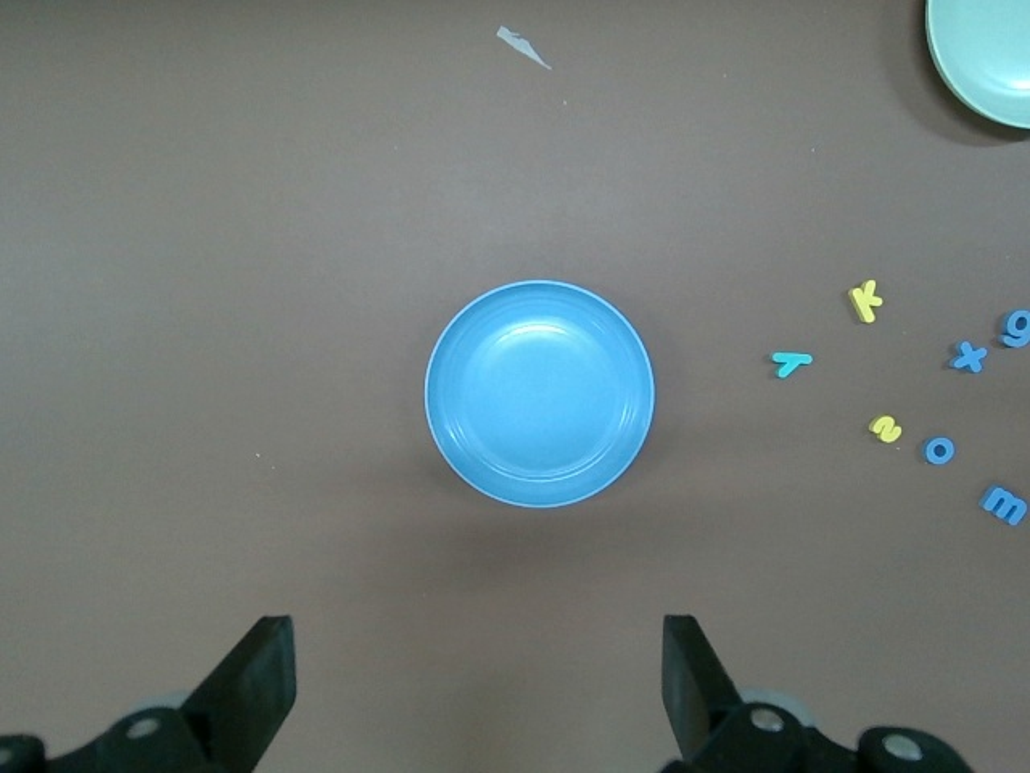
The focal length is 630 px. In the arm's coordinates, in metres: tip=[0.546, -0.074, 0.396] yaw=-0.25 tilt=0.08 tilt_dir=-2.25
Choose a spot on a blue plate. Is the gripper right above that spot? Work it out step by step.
Blue plate: at (538, 377)
Going straight down, the gripper lands at: (522, 393)
Error right in the image ≈ 0.014 m
Error up in the image ≈ 0.014 m
Image right, in the arm's axes = (cos(yaw), sin(yaw)) = (cos(-0.25), sin(-0.25)) = (0.969, -0.247)
Image up, in the arm's axes = (-sin(yaw), cos(yaw)) = (0.247, 0.969)
Move = error right × image right + error up × image up = 0.014 × (0.969, -0.247) + 0.014 × (0.247, 0.969) = (0.017, 0.010) m
Goal = tip + move = (0.546, -0.074) + (0.017, 0.010) = (0.563, -0.064) m
Distance to move = √(0.017² + 0.010²) = 0.01972 m
Lined up (within 0.02 m)? 0.01972 < 0.02, so yes
